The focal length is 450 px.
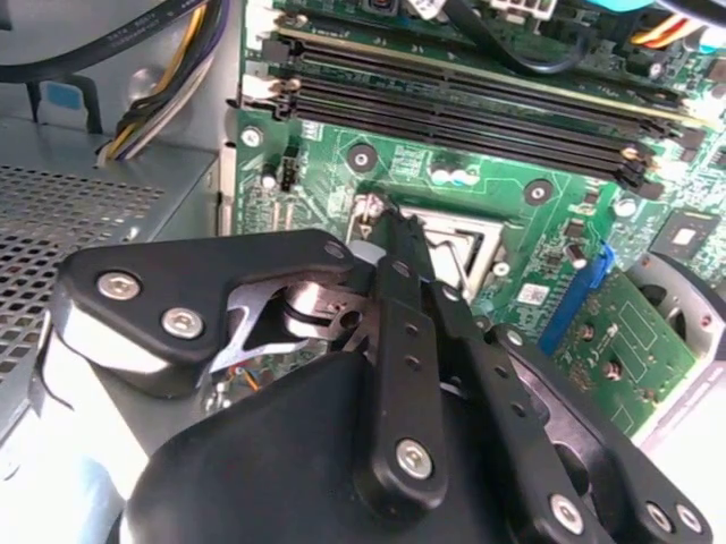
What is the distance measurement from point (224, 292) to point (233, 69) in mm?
124

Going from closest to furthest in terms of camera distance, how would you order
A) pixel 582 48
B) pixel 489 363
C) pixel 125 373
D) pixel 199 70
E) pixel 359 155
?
pixel 125 373 → pixel 489 363 → pixel 582 48 → pixel 199 70 → pixel 359 155

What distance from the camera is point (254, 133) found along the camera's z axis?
17.4cm

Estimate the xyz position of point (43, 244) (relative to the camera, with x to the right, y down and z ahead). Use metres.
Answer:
(-0.088, -0.007, 0.122)

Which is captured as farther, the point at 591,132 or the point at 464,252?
the point at 464,252

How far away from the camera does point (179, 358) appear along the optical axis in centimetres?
6.6

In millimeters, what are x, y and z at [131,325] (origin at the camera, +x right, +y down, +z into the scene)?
(-34, 8, 66)

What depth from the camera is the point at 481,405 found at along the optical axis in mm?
86

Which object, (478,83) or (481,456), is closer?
(481,456)

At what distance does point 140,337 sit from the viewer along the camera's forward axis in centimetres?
6.5

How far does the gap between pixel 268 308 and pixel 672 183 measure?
176 millimetres

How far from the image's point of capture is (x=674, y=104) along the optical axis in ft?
0.478

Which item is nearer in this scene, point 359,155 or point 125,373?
point 125,373

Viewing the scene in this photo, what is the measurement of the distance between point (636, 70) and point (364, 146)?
0.100m

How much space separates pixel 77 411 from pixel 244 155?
130mm

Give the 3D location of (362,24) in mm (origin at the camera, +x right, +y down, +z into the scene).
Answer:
(0, -83, 151)

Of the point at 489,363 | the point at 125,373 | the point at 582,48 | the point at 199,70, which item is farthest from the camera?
the point at 199,70

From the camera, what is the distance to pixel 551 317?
0.227 m

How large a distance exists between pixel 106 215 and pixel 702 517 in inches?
6.59

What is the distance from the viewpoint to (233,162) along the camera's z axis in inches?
7.61

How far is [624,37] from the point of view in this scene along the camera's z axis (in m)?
0.136

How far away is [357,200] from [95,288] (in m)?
0.131

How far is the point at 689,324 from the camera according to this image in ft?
0.506
